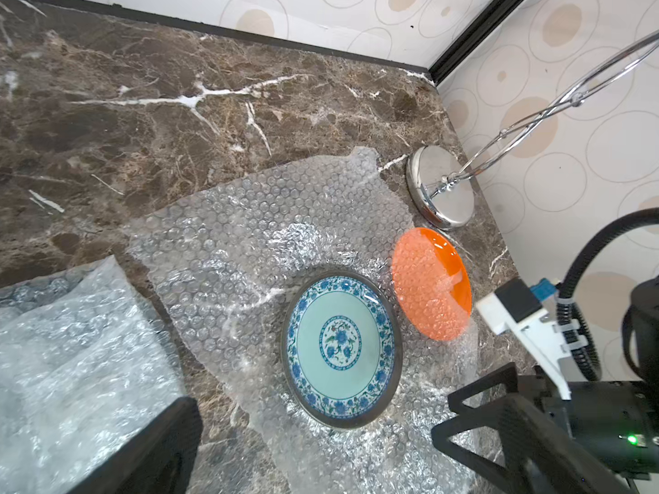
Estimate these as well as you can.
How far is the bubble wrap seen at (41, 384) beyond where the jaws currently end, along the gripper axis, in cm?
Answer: 7.0
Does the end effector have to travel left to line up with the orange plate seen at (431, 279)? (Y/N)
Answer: N
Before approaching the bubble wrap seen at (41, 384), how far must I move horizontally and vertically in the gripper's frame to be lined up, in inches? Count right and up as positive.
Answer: [-7.5, -2.8]
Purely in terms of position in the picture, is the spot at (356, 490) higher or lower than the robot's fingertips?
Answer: lower
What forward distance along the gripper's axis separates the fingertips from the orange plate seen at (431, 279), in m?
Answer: 0.299
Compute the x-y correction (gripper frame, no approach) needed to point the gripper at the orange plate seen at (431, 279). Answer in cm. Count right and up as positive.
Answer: [11.8, -15.0]
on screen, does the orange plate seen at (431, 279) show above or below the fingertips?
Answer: above
